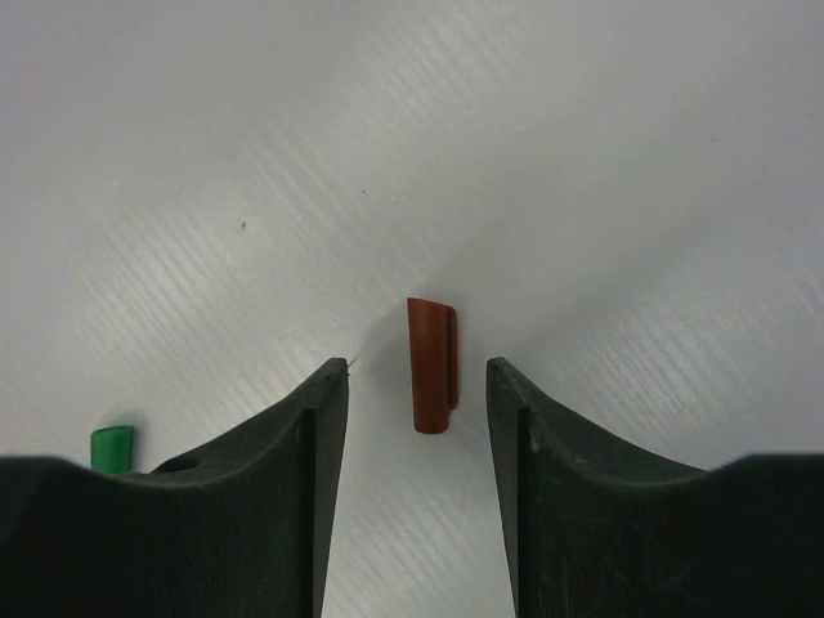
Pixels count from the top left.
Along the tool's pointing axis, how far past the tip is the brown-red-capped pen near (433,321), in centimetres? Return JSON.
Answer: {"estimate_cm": 1.0}
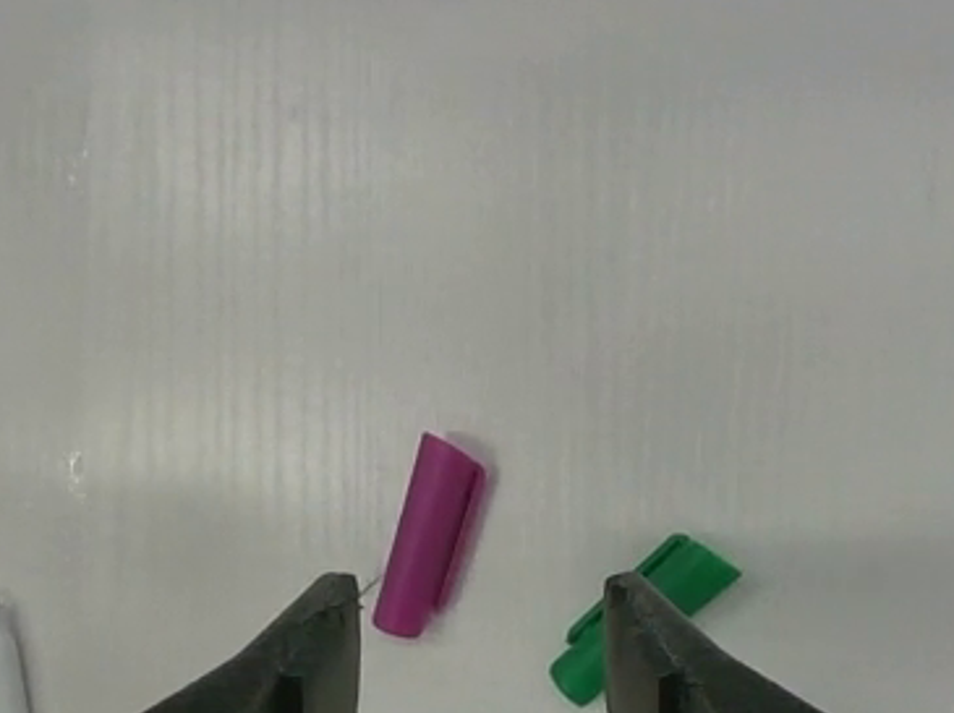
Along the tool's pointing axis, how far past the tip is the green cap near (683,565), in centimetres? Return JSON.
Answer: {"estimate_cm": 3.0}
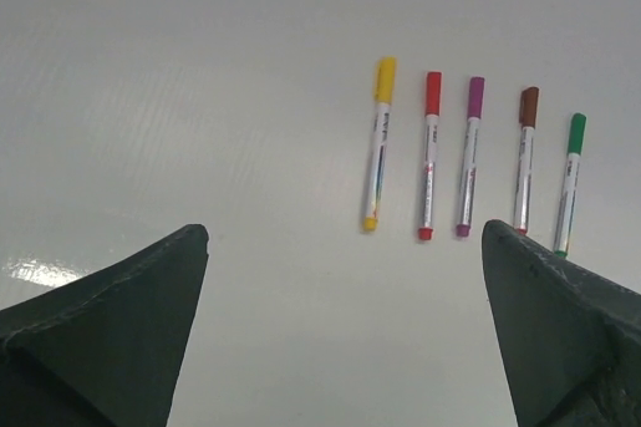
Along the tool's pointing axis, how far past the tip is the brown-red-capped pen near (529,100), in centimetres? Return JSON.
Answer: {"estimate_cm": 23.9}
